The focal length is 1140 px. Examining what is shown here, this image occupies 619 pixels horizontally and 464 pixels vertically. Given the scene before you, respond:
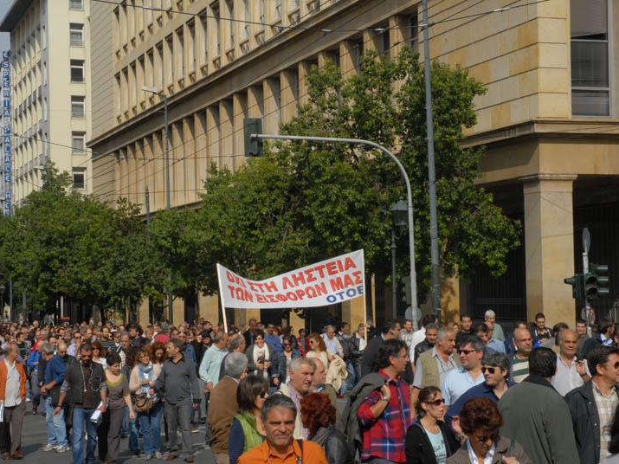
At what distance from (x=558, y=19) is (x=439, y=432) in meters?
22.3

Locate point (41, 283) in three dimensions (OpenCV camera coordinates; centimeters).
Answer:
(-1311, 252, 5537)

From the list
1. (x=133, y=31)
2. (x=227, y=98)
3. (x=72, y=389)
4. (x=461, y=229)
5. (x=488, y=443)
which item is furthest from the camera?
(x=133, y=31)

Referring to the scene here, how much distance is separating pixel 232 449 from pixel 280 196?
24.0 meters

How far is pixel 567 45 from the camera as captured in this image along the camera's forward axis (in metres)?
28.0

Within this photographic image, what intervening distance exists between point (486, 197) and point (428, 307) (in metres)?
5.95

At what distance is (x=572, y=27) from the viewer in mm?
28538

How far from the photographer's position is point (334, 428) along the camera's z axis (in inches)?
284

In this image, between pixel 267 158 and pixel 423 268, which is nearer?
pixel 423 268

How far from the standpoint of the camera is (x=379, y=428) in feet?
26.0

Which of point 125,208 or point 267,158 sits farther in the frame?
point 125,208

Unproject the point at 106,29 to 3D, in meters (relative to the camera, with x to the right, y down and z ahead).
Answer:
(-12.98, -12.89, 72.34)

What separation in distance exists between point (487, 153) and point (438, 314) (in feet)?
27.1

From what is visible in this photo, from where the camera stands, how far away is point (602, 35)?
28.9 metres

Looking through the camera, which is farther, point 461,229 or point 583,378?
point 461,229

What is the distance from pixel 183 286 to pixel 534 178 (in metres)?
18.6

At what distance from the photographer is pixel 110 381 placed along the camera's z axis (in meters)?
14.9

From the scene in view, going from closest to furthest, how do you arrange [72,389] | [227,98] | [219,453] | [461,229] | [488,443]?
[488,443] → [219,453] → [72,389] → [461,229] → [227,98]

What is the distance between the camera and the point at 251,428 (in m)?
7.71

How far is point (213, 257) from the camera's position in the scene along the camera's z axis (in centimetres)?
3940

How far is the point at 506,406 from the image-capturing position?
24.1ft

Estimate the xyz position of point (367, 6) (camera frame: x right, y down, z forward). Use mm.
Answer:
(1881, -7316, 36902)

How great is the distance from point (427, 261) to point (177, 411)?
46.5 ft
